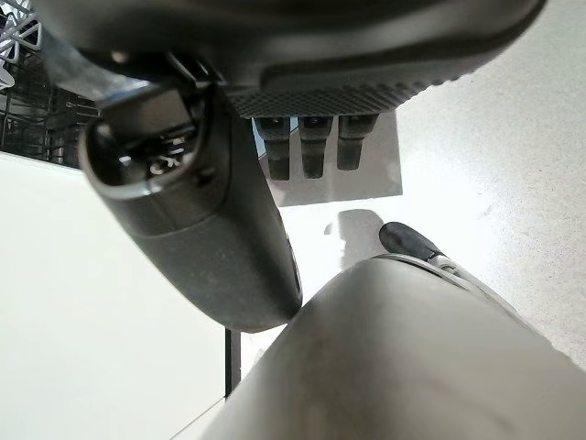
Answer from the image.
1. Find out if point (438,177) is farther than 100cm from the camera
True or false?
False
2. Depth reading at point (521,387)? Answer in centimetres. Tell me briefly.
8.9cm from the camera.
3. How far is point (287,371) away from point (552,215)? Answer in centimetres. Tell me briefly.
It comes to 66.8cm.
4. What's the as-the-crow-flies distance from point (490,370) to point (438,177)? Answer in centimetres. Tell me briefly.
About 56.2cm apart.
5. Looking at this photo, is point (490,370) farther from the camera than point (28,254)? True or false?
False
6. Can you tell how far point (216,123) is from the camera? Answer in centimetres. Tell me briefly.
Around 5.0cm.
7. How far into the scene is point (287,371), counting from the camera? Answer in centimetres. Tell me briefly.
I'd say 6.9cm.
